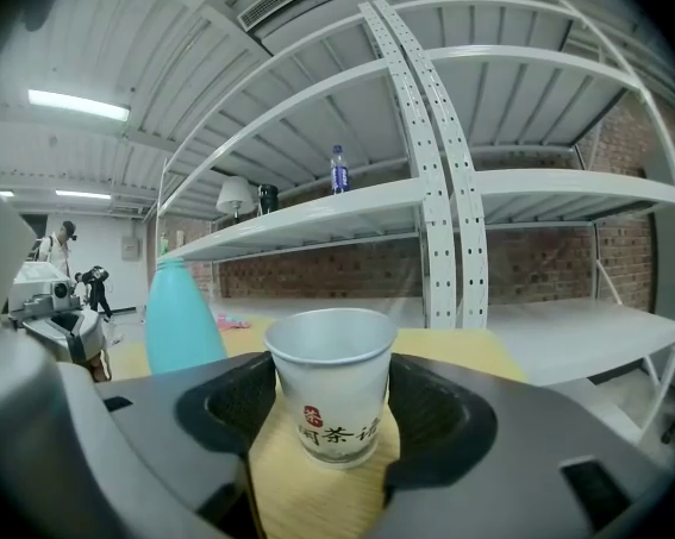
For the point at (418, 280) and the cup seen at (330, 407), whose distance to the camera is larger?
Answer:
Measured from the camera, the farther of the point at (418, 280) and the cup seen at (330, 407) is the point at (418, 280).
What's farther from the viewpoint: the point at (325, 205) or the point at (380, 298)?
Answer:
Of the point at (325, 205) and the point at (380, 298), the one farther from the camera is the point at (380, 298).
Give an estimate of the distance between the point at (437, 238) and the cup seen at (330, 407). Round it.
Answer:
The point at (437, 238) and the cup seen at (330, 407) sit about 13 inches from each other.
